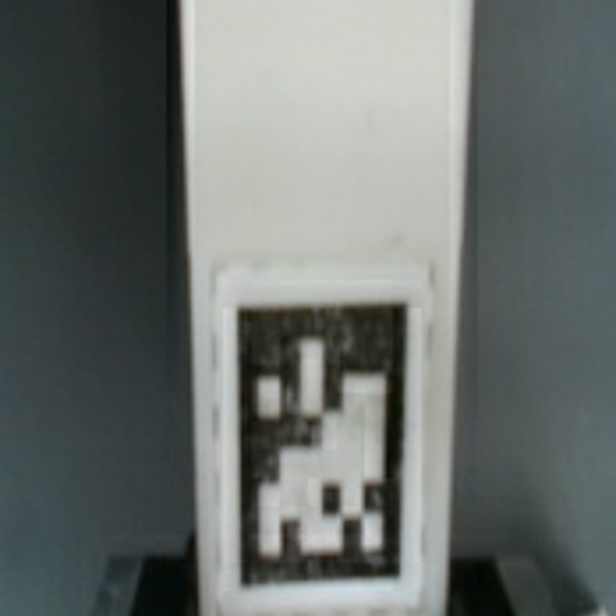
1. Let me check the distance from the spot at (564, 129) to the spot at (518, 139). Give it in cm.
1.1 centimetres
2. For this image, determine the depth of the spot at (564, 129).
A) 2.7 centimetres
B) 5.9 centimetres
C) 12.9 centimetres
C)
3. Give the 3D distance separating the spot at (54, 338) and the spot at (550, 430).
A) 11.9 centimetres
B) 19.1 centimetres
A)
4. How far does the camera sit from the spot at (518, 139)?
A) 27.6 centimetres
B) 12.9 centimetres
B)
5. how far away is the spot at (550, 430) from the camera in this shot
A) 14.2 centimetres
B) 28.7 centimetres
A)
